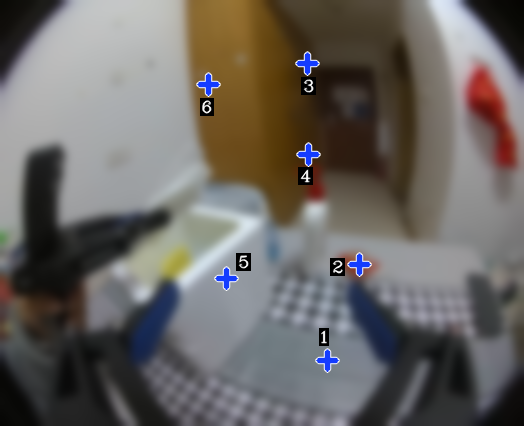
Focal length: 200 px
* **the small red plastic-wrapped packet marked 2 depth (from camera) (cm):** 34
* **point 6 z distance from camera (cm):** 124
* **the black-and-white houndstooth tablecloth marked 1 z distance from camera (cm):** 22
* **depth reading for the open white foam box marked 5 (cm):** 20
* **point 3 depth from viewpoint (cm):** 220
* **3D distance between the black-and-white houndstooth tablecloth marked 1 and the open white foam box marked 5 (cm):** 18
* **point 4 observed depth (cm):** 249
